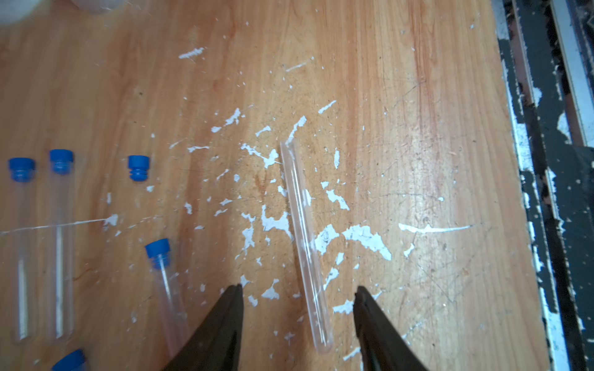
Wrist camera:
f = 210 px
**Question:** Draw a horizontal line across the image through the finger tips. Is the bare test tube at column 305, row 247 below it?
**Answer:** no

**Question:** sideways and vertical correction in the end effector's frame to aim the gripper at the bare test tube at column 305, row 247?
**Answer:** 4 millimetres right / 32 millimetres down

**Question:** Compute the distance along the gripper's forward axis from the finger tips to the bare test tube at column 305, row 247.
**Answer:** approximately 62 millimetres

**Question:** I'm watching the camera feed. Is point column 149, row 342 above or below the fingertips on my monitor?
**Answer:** below

